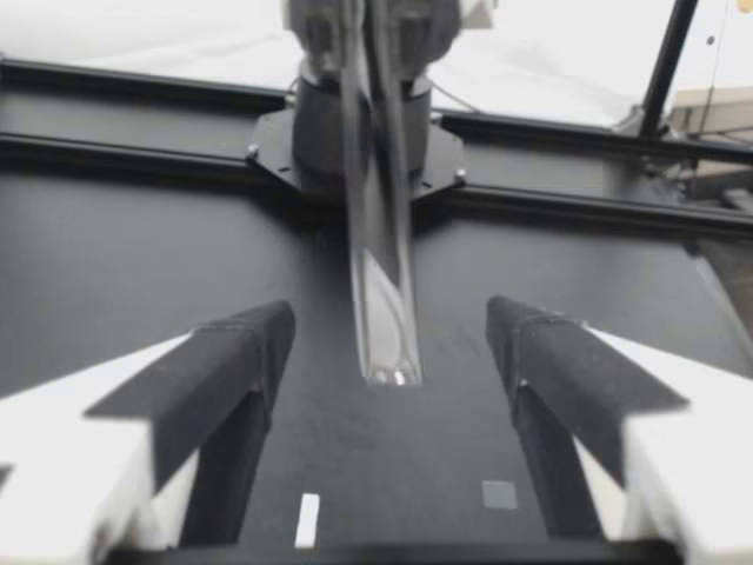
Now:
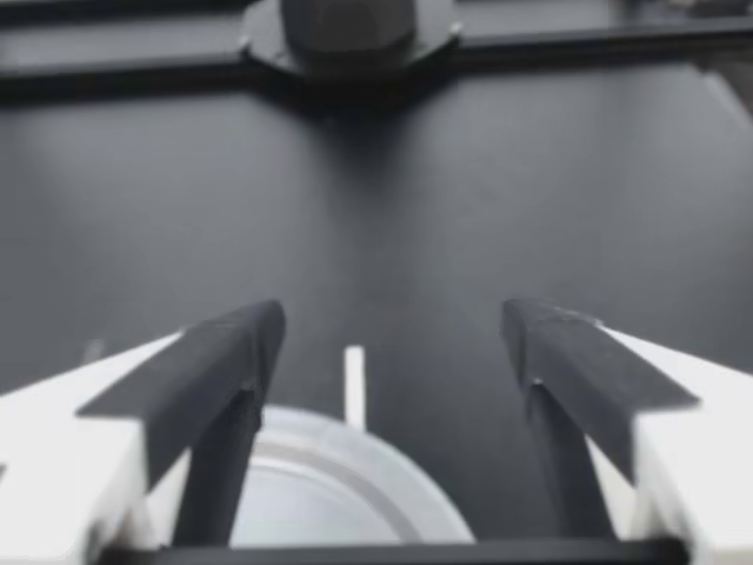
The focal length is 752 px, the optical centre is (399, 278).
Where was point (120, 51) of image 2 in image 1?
[126, 136]
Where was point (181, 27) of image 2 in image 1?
[191, 123]
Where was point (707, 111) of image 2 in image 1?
[693, 295]
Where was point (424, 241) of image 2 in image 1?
[401, 384]
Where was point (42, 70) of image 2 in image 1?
[44, 141]
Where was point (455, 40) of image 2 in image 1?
[460, 184]
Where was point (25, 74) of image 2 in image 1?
[25, 142]
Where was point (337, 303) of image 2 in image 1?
[302, 436]
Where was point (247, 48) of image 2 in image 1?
[254, 156]
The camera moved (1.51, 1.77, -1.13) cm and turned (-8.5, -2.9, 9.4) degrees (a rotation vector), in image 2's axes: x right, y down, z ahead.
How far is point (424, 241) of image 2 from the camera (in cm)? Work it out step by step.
Match in image 1: (401, 384)
Lens distortion: small
Corrected for the turn = (401, 384) rotated by (8.5, 2.9, -9.4) degrees = (447, 267)
Disparity in y = 267 - 241 = 26 px
Pixels from centre = 267 - 278 = -11 px
Depth = (focal length * move down - pixels from centre * move ahead) / disparity = (752 * 1.77 - (-11) * (-1.13)) / 26 = (1331.04 - 12.43) / 26 = 1318.61 / 26 = 50.7 cm
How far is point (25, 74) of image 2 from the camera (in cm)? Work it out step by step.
Match in image 1: (25, 142)
Lens distortion: small
Corrected for the turn = (25, 142) rotated by (8.5, 2.9, -9.4) degrees = (34, 90)
Disparity in y = 90 - 74 = 16 px
Pixels from centre = 90 - 278 = -188 px
Depth = (focal length * move down - pixels from centre * move ahead) / disparity = (752 * 1.77 - (-188) * (-1.13)) / 16 = (1331.04 - 212.44) / 16 = 1118.6 / 16 = 69.9 cm
